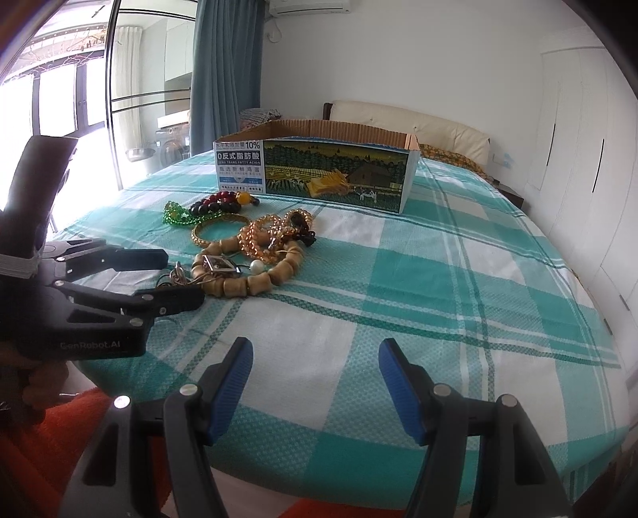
Input: Is pixel (x=354, y=122) nearer to the point the photo was taken from than pixel (x=245, y=431)?
Output: no
Input: Quick check: how far is pixel (x=354, y=122) from pixel (x=314, y=461)? Tell me briefly.
Output: Close to 257.6 centimetres.
Input: Is pixel (x=270, y=82) less than 100 centimetres out from the lens?
Output: no
Input: Is pixel (x=207, y=91) in front of pixel (x=318, y=206), as seen from the camera?
Output: no
Input: Now determine: pixel (x=314, y=461) or pixel (x=162, y=201), which is farther from the camera? Answer in a sentence.
Output: That's pixel (x=162, y=201).
Input: Roughly how far is pixel (x=270, y=82) from pixel (x=207, y=91) in the actual scene? Tell me briefly.
Output: 113.9 centimetres or so.
